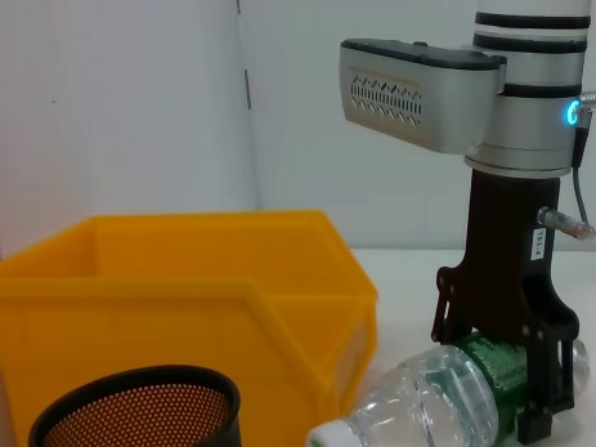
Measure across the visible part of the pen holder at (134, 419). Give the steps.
Real size ~ 8.4 cm
Edges: (40, 414), (238, 414)
Apparent size = 238 - 40 = 198 px
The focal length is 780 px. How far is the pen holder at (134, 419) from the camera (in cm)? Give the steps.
Depth = focal length * real size / apparent size = 780 * 8.4 / 198 = 33.1 cm
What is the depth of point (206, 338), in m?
0.430
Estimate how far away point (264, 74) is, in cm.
85.0
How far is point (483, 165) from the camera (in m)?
0.429
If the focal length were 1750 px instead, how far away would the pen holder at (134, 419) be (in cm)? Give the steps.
Depth = focal length * real size / apparent size = 1750 * 8.4 / 198 = 74.2 cm
